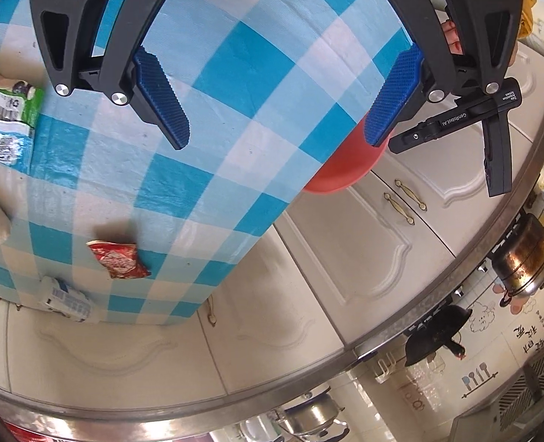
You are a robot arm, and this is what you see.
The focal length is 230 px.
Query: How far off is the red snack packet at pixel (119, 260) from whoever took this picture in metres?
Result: ~0.192 metres.
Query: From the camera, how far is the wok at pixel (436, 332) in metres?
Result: ~0.541 metres.
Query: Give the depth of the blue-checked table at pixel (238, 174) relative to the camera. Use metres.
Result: ~0.202 metres.
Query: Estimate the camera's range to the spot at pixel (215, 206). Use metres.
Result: ~0.219 metres.
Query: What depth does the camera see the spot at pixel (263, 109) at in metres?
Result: ~0.164 metres.
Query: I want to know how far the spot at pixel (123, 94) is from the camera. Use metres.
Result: ~0.062 metres.
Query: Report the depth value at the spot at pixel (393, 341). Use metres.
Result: ~0.862 metres.
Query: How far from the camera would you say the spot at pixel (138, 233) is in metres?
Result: ~0.201 metres.
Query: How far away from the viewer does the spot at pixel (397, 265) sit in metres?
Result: ~0.558 metres.
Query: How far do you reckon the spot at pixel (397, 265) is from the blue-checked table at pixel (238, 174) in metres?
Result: ~0.543 metres.
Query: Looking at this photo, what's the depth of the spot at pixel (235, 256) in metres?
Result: ~0.293 metres.
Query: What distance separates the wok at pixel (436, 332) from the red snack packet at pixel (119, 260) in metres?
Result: ~0.833 metres.
